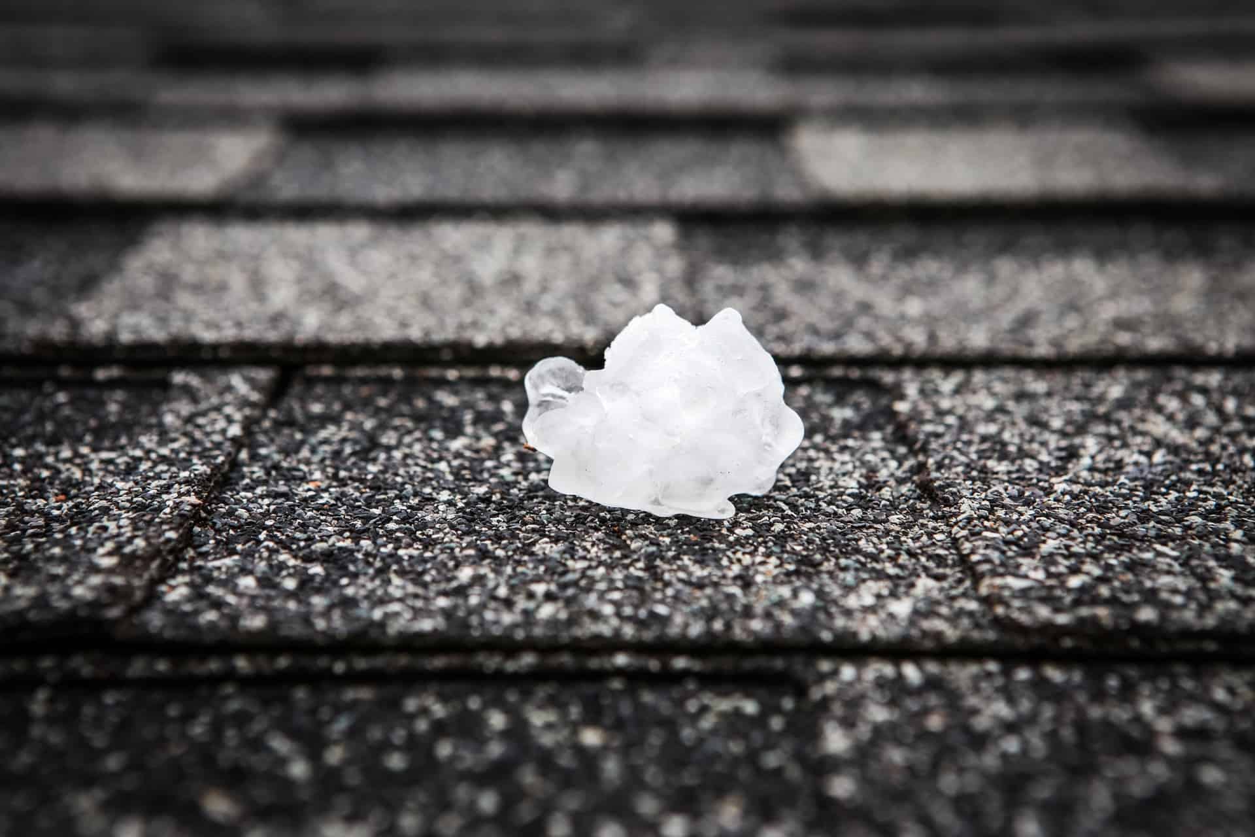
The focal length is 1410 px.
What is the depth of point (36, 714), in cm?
25.0
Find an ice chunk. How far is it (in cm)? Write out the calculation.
Location: (664, 418)
Opposite edges: (523, 426), (792, 410)
Span in pixels = √((792 − 523)² + (426 − 410)²) = 269 px
True span ≈ 5.6 cm
Depth = focal length × true span / span in pixels = 1410 × 5.6 / 269 = 29.4 cm
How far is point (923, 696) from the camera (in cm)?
25.3
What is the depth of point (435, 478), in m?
0.308
